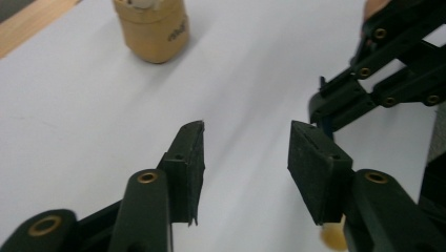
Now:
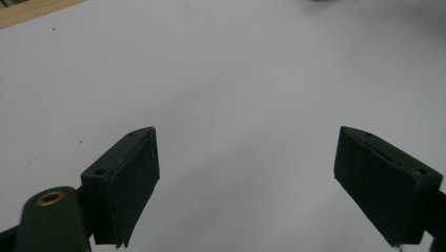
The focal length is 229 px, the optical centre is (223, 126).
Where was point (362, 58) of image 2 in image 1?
[212, 129]
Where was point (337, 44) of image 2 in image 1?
[187, 119]
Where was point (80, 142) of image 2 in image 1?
out of view
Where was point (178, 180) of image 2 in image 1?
out of view
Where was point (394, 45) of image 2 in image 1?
[240, 102]
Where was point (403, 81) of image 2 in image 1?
[249, 146]
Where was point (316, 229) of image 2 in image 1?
out of view
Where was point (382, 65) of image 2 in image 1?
[230, 132]
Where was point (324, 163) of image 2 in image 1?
out of view
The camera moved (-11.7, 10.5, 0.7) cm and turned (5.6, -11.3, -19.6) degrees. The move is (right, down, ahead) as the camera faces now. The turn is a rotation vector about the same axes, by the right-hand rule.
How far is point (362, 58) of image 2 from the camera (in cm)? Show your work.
In image 1: (212, 129)
Lens distortion: small
With the camera's turn undone = (212, 129) rotated by (-5.6, 11.3, 19.6) degrees = (252, 155)
Disparity in x = 252 − 362 = -110 px
Pixels from centre = 252 − 223 = 29 px
Depth = (focal length × move right − pixels from centre × move ahead) ÷ disparity = (229 × (-11.7) − 29 × 0.7) ÷ (-110) = (-2679.3 − 20.3) ÷ (-110) = -2699.6 ÷ (-110) = 24.5 cm
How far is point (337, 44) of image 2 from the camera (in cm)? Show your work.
In image 1: (187, 119)
Lens distortion: small
With the camera's turn undone = (187, 119) rotated by (-5.6, 11.3, 19.6) degrees = (232, 137)
Disparity in x = 232 − 337 = -105 px
Pixels from centre = 232 − 223 = 9 px
Depth = (focal length × move right − pixels from centre × move ahead) ÷ disparity = (229 × (-11.7) − 9 × 0.7) ÷ (-105) = (-2679.3 − 6.3) ÷ (-105) = -2685.6 ÷ (-105) = 25.6 cm
